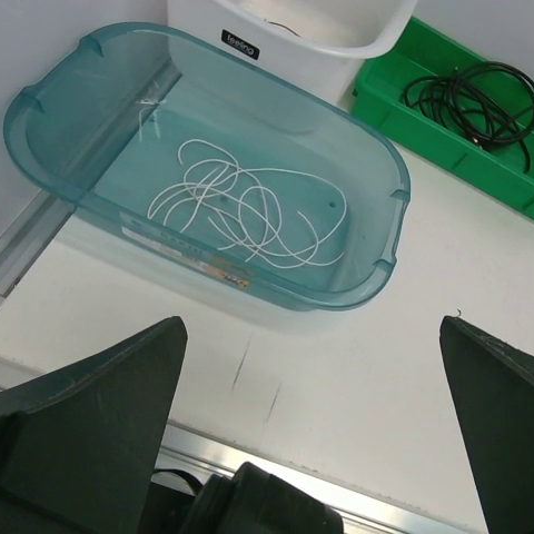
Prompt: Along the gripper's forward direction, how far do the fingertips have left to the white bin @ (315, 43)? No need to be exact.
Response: I'd say 384 millimeters.

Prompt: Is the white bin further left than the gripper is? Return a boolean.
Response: false

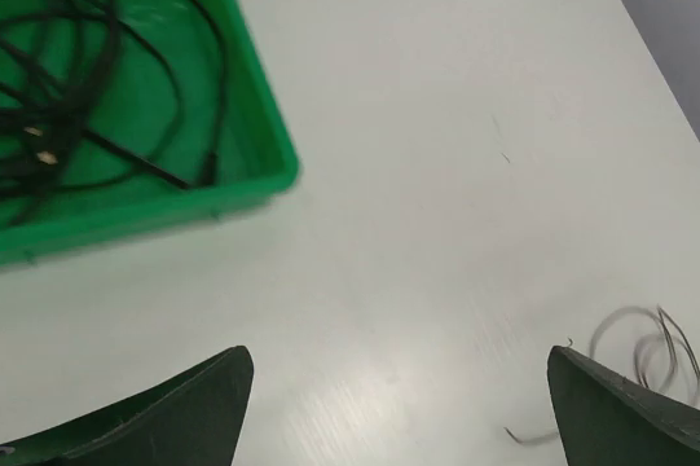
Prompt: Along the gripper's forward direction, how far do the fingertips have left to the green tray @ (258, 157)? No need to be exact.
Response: I'd say 265 millimeters.

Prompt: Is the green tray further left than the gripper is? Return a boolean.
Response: true

